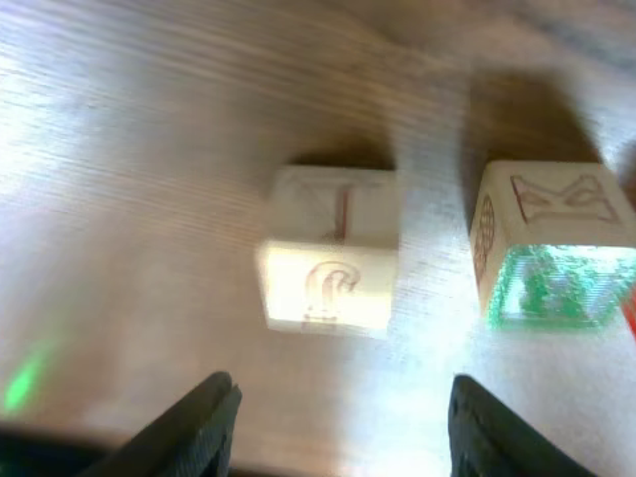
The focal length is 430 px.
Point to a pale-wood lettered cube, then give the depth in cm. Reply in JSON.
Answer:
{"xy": [331, 266], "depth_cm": 9.4}

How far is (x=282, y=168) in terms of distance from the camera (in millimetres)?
111

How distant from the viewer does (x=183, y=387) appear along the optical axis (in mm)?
217

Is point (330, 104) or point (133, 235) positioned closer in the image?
point (330, 104)

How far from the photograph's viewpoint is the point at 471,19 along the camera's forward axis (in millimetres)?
81

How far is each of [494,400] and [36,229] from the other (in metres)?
0.143

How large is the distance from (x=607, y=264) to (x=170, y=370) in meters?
0.186

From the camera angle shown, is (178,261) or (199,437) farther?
(178,261)

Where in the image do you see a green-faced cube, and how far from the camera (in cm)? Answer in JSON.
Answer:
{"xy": [562, 259], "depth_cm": 8.1}

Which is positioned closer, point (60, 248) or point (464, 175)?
point (464, 175)

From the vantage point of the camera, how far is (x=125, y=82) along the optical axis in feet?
0.329

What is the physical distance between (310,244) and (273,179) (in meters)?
0.031

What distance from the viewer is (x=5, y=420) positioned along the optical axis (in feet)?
0.928

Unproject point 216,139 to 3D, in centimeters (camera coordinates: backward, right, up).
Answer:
(-10.8, -2.5, 2.5)

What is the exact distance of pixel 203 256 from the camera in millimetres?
142

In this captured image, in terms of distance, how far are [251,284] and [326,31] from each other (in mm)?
89

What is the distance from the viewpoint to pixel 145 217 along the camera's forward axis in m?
0.132

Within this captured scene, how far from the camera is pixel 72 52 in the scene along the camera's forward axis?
0.096 m

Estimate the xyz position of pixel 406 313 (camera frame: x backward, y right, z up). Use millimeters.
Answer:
(-151, 31, -26)
